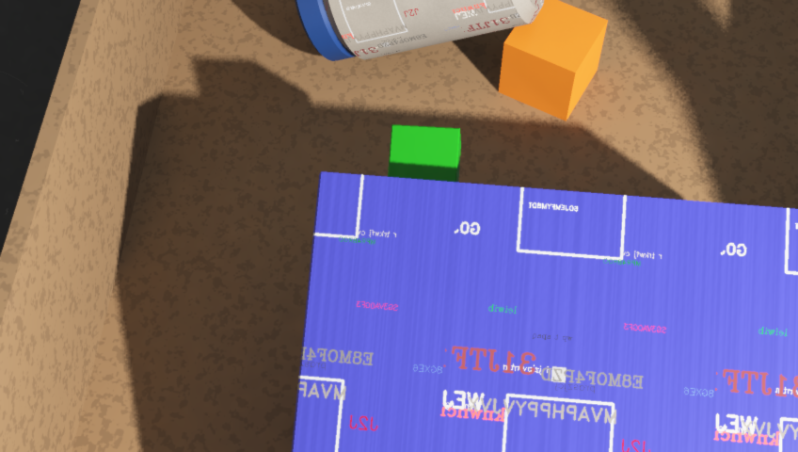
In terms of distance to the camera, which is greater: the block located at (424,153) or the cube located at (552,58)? Between the block located at (424,153) and the cube located at (552,58), the greater distance from the camera belongs to the cube.
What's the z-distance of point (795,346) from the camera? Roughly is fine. Point (795,346) has a depth from the camera of 46 centimetres.
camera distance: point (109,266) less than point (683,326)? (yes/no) no
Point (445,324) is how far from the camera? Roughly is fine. In this image, the depth of point (445,324) is roughly 46 centimetres.
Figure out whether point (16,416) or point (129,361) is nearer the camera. Between point (16,416) and point (129,361), the nearer to the camera turns out to be point (16,416).
